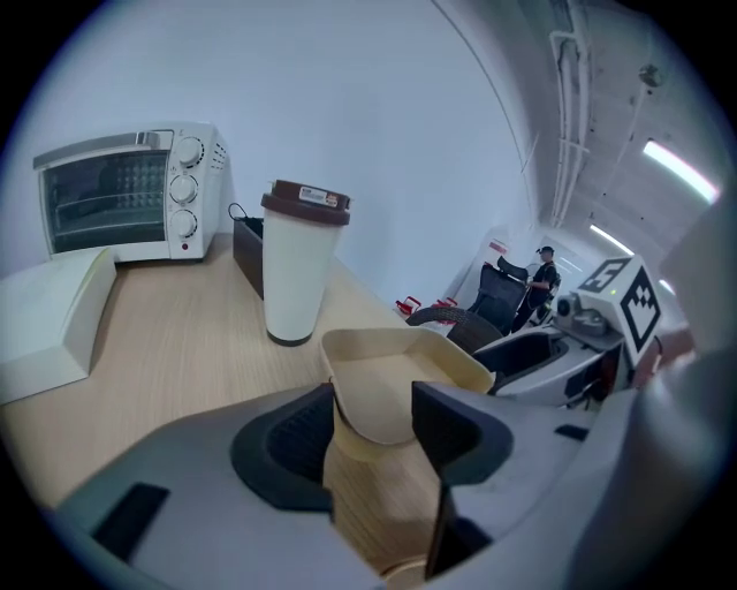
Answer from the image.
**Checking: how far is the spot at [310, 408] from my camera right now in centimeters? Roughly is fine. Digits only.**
7

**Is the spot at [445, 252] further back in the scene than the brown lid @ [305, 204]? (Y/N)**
Y

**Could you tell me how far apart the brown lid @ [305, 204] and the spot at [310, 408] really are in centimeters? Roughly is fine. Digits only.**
14

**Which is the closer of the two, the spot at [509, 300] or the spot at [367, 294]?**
spot at [367, 294]

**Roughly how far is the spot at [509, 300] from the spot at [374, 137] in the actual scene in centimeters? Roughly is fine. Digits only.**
176

